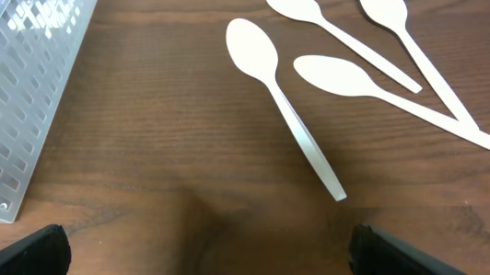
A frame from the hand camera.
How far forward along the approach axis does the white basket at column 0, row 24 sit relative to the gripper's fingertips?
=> 116 millimeters
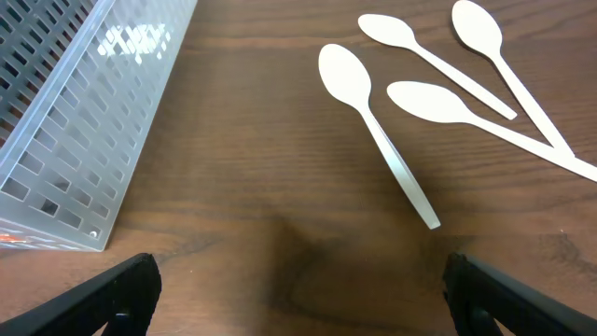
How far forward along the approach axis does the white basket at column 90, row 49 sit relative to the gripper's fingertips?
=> 117 millimeters
